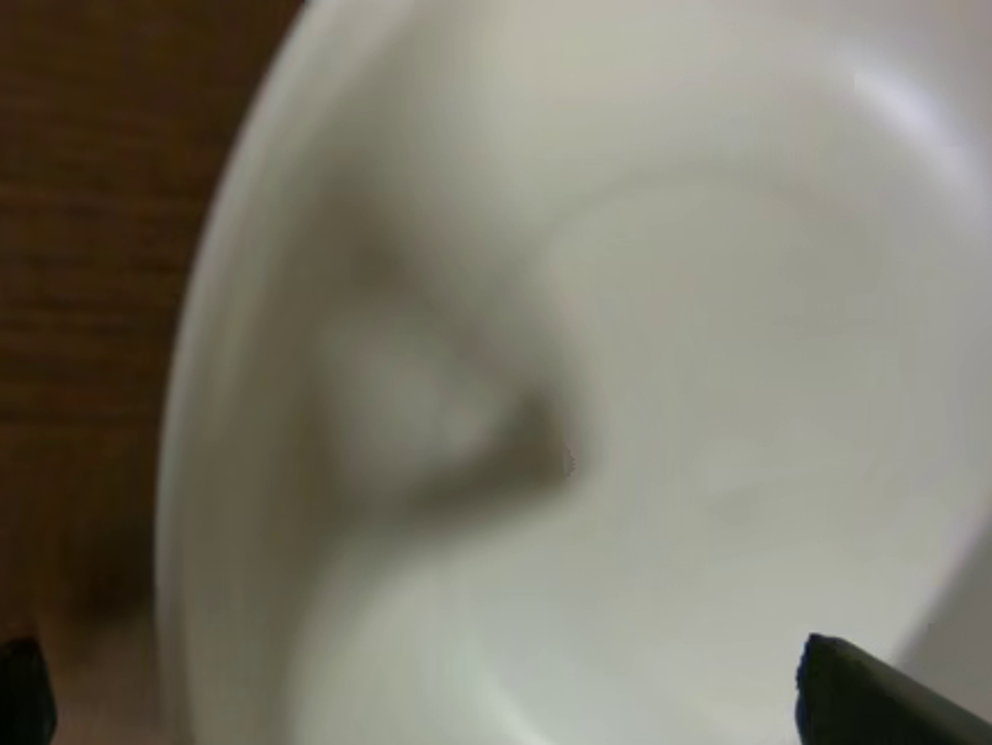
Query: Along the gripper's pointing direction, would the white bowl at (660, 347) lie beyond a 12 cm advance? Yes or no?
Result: no
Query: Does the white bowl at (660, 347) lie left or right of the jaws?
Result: right
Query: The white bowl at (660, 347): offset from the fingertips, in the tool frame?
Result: 4.7 cm to the right, 2.4 cm up and 6.0 cm forward
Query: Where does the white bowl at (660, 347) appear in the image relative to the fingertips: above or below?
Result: above
